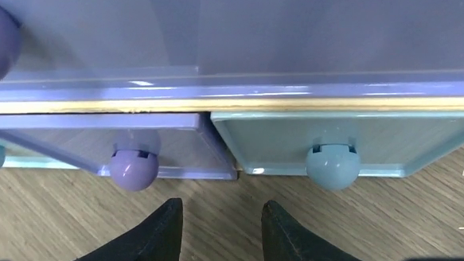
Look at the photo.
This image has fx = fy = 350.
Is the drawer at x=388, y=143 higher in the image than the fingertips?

yes

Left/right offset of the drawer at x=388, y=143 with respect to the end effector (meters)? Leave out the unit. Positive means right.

+0.056

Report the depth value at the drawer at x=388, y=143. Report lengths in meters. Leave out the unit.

0.111

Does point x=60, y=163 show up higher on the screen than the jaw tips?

yes

